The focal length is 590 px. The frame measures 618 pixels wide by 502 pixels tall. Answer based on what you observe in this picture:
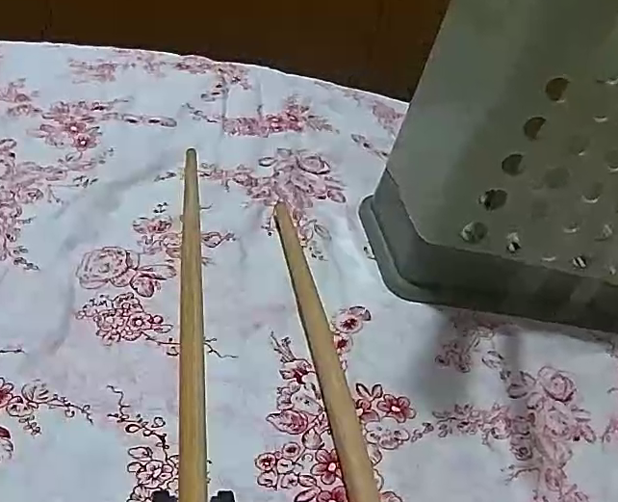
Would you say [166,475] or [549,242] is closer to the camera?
[166,475]

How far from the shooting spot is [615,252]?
216 mm

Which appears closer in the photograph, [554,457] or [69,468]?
[69,468]

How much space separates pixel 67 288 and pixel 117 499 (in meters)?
0.069

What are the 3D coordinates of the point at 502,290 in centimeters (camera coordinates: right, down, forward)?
(7.5, 1.3, 22.1)

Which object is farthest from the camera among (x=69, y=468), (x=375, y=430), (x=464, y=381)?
(x=464, y=381)

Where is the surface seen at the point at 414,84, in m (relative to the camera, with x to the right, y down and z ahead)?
(0.282, -0.434, 1.491)

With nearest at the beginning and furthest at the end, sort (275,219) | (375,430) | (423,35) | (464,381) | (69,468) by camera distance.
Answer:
(69,468) < (375,430) < (464,381) < (275,219) < (423,35)

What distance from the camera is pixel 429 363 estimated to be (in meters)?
0.188

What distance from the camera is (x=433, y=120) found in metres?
0.197

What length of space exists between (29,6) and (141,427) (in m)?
1.343

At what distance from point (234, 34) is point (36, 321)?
4.271ft

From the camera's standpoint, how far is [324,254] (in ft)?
0.699

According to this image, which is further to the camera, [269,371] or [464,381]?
[464,381]

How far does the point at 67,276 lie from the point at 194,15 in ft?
4.141

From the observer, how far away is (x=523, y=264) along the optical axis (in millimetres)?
212

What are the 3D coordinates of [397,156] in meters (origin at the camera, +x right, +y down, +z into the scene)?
(0.034, -0.036, 0.222)

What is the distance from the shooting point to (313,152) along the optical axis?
26.8cm

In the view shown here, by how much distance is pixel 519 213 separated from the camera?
19.6 centimetres

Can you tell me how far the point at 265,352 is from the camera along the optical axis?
16.9 centimetres

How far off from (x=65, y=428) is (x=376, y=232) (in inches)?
5.50

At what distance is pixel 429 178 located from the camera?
0.643 feet

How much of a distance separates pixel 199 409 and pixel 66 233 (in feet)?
0.260
